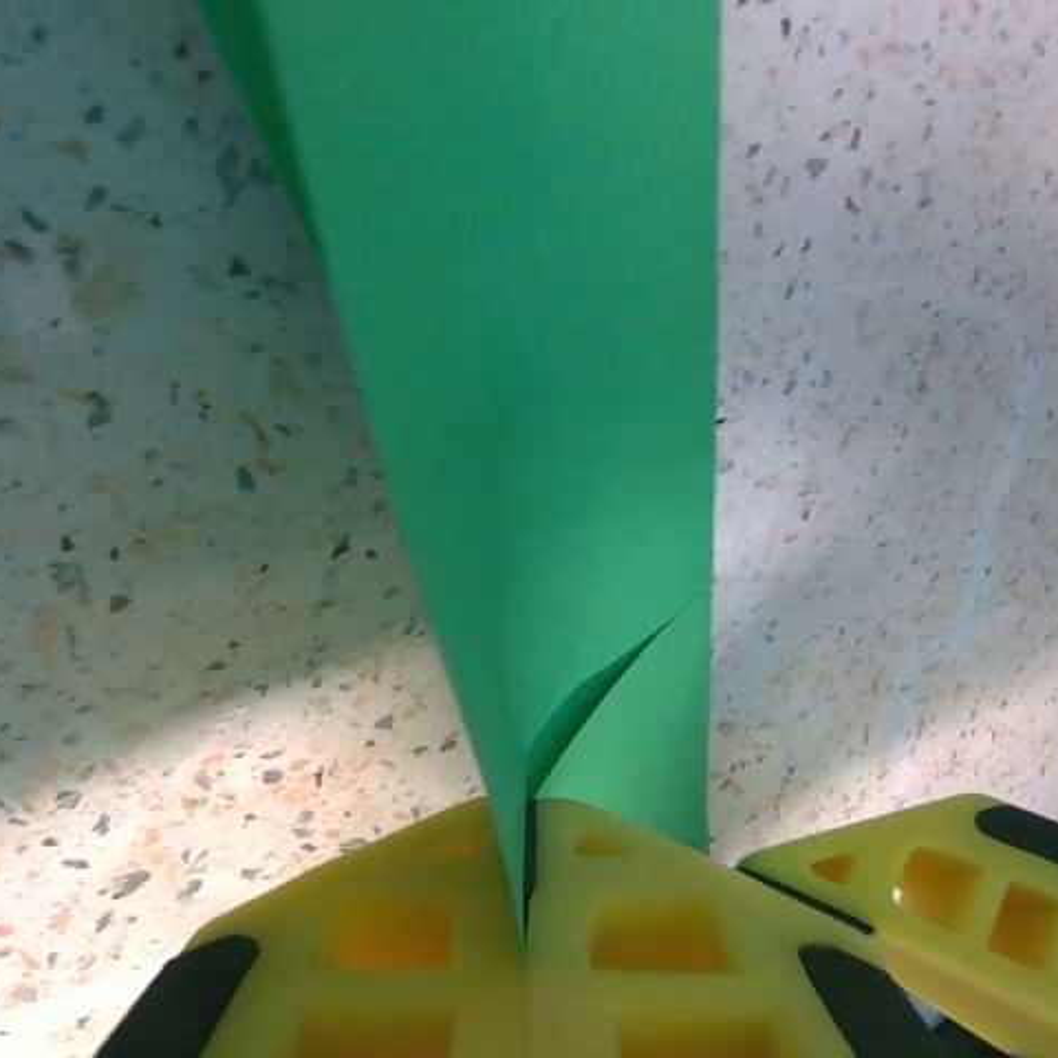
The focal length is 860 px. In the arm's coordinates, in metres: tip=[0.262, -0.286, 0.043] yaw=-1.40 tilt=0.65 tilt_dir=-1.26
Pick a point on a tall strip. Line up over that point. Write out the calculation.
Tall strip: pixel (541, 397)
Where the gripper would land: (382, 703)
Offset right in the image: about 0.024 m
Offset up in the image: about 0.040 m
Image right, in the arm's axes = (cos(yaw), sin(yaw)) = (cos(-1.40), sin(-1.40)) = (0.170, -0.985)
Image up, in the arm's axes = (-sin(yaw), cos(yaw)) = (0.985, 0.170)
Move = offset right * image right + offset up * image up = 0.024 * (0.170, -0.985) + 0.040 * (0.985, 0.170) = (0.043, -0.017) m
Goal = tip + move = (0.262, -0.286) + (0.043, -0.017) = (0.305, -0.303) m
Length of the move = sqrt(0.043^2 + (-0.017)^2) = 0.046 m
Lined up to begin with (within 0.02 m)? 0.046 >= 0.02, so no
